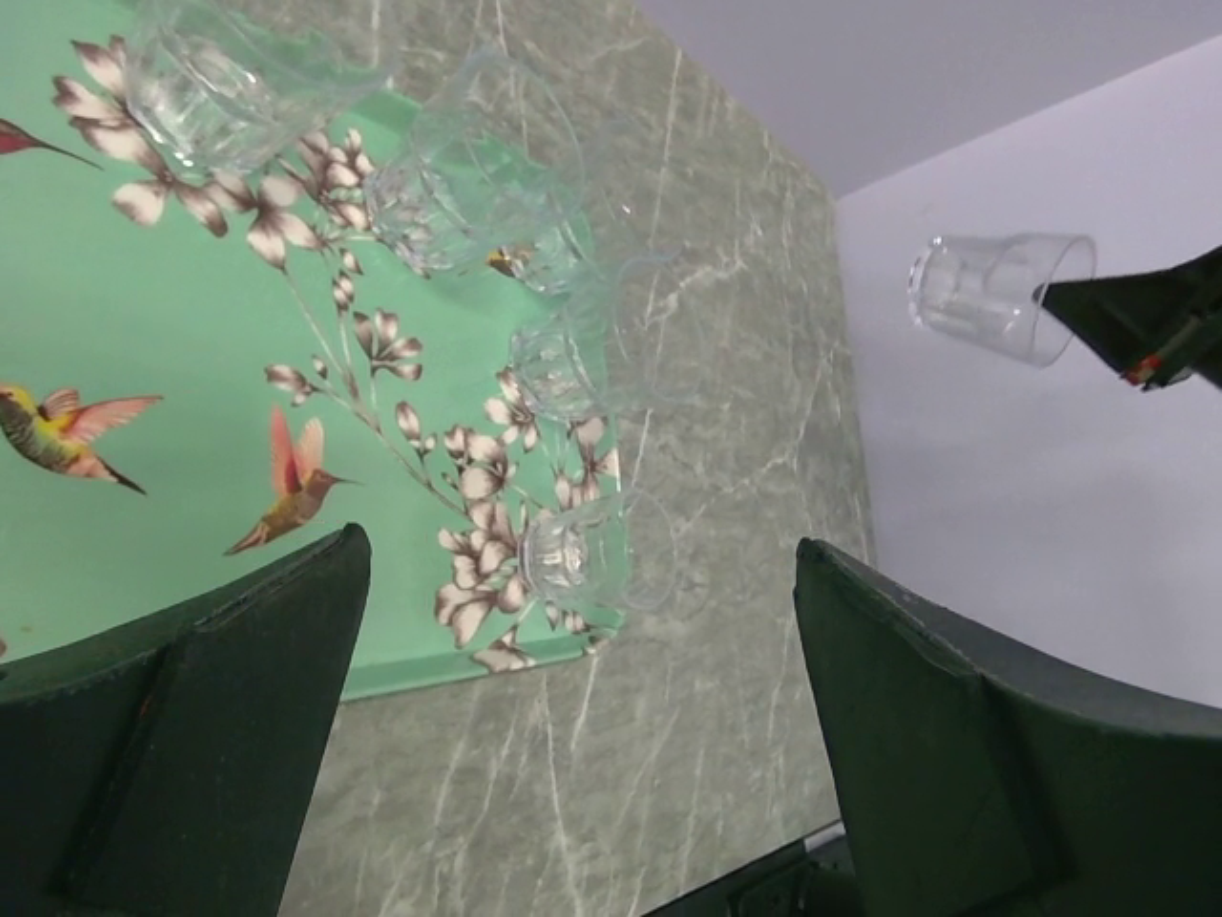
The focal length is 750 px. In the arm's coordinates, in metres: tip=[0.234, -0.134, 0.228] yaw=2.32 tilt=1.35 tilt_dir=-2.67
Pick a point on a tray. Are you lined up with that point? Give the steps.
Tray: pixel (153, 289)
Spot straight below the gripper: (160, 628)
Error right in the picture ≈ -0.030 m
Error up in the picture ≈ 0.132 m
Picture right, in the arm's axes = (cos(yaw), sin(yaw)) = (cos(2.32), sin(2.32)) = (-0.681, 0.732)
Picture up, in the arm's axes = (-sin(yaw), cos(yaw)) = (-0.732, -0.681)
Move = error right · picture right + error up · picture up = -0.030 · (-0.681, 0.732) + 0.132 · (-0.732, -0.681) = (-0.076, -0.112) m
Goal = tip + move = (0.234, -0.134) + (-0.076, -0.112) = (0.158, -0.246) m
Length of the move = √((-0.076)² + (-0.112)²) = 0.135 m
Lined up (within 0.02 m)? 0.135 ≥ 0.02, so no
